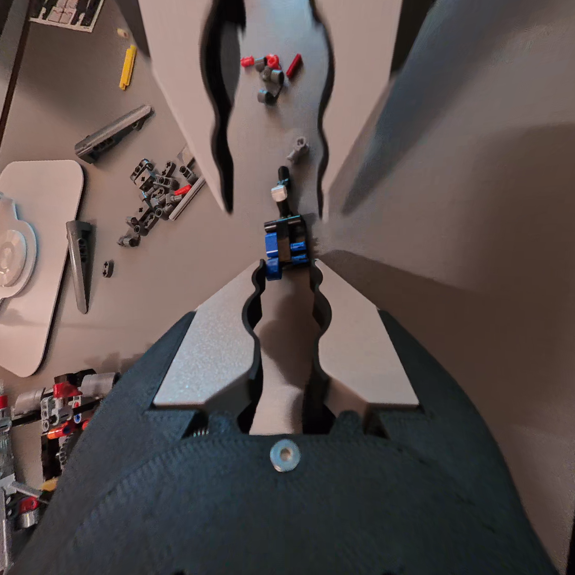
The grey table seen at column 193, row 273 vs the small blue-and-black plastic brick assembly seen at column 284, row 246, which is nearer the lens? small blue-and-black plastic brick assembly
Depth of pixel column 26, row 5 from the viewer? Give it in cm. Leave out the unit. 33.0
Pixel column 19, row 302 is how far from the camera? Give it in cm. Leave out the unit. 25.7
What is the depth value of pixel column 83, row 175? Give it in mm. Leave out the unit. 244
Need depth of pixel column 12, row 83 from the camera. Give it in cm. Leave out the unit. 32.2
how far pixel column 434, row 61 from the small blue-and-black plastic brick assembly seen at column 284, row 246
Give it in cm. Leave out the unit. 13.8
